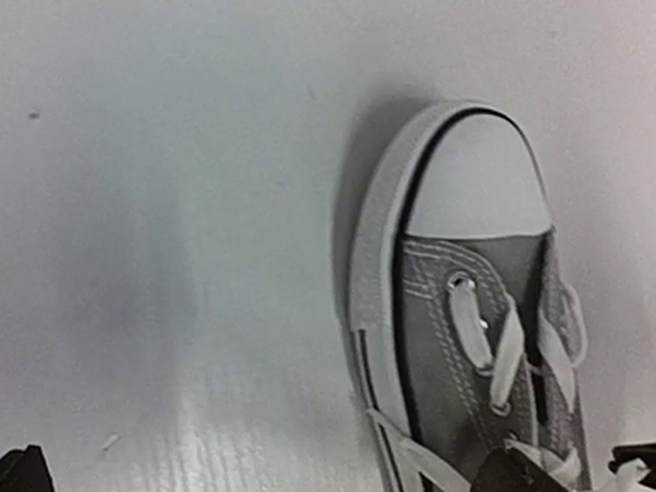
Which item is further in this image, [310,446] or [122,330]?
[310,446]

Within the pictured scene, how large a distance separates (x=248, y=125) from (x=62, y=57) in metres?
0.075

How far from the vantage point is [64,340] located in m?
0.178

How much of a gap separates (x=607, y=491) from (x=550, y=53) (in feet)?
0.757

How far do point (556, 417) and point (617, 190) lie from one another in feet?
0.589

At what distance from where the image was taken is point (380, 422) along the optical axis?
0.711 feet

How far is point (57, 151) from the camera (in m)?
0.182

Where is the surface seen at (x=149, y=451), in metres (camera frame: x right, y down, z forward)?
(-0.060, 0.072, 0.187)

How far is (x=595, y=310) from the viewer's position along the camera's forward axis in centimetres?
29.7

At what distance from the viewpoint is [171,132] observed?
20.2cm

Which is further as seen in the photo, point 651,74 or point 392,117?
point 651,74

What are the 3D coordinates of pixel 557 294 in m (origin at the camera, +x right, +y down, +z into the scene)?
(0.087, 0.020, 0.210)

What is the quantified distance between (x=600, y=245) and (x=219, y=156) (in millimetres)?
218

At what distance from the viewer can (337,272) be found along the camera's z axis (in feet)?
0.744

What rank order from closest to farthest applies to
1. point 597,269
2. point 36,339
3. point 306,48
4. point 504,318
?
point 36,339, point 504,318, point 306,48, point 597,269

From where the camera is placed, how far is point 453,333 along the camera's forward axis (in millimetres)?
207

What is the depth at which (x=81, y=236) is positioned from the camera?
184 millimetres

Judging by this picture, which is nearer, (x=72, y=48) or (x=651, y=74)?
(x=72, y=48)

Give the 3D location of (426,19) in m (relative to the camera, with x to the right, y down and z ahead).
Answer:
(0.049, -0.108, 0.264)

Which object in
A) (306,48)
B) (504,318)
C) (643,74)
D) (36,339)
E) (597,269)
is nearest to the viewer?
(36,339)

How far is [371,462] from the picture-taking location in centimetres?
22.5

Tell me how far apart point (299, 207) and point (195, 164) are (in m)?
0.043

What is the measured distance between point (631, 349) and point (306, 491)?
0.696 ft
